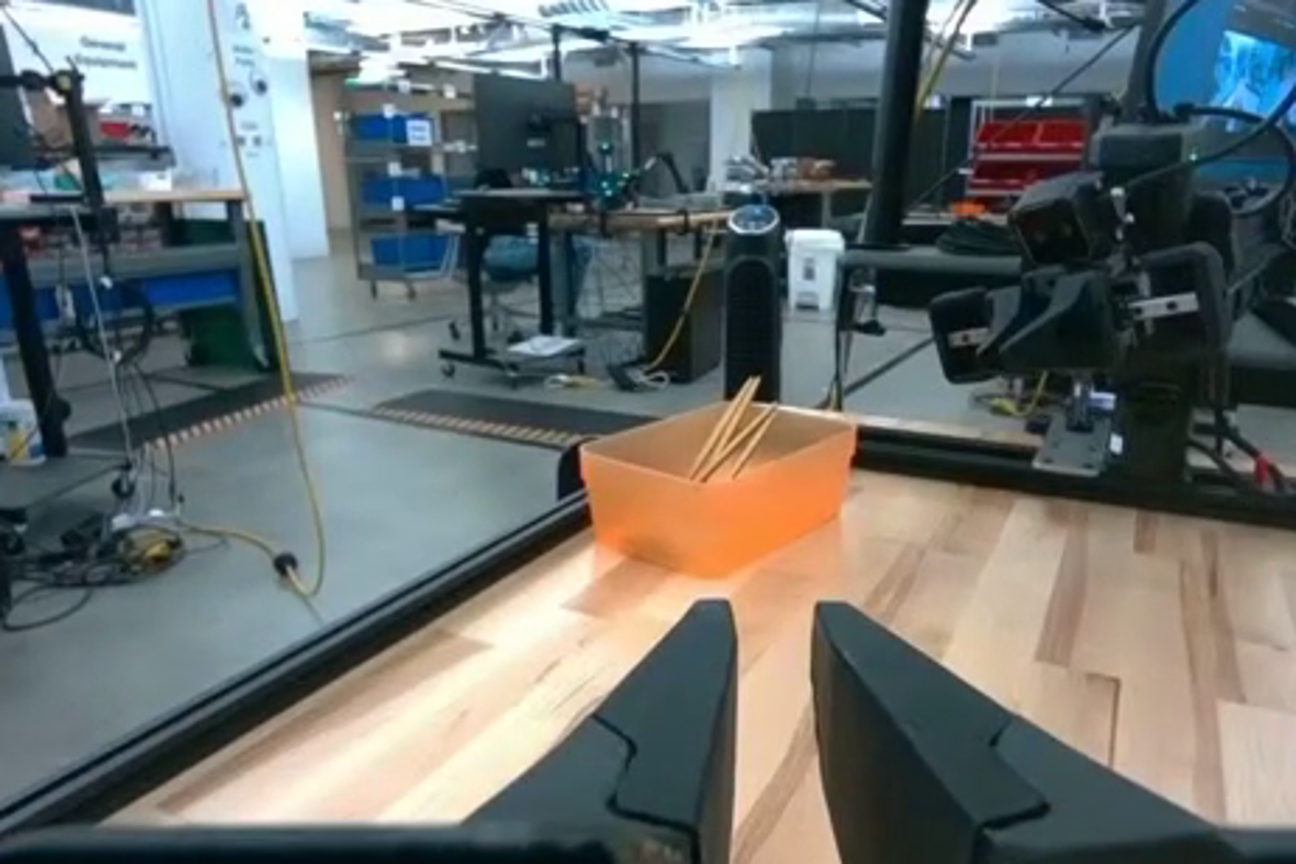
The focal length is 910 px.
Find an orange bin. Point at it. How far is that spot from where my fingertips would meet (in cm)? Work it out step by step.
Where the fingertips would meet: pixel (776, 638), depth: about 11.0 cm
Orange bin: pixel (694, 525), depth: about 57.0 cm
Forward = object depth - fingertip depth = 57.0 - 11.0 = 46.0 cm
Right of the fingertips: about -0.9 cm
Down from the fingertips: about 1.0 cm
Distance = sqrt(forward^2 + right^2 + down^2) = sqrt(46.0^2 + (-0.9)^2 + 1.0^2) = 46.0 cm
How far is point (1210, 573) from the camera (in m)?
0.583
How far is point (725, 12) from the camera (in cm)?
535.4
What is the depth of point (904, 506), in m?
0.702
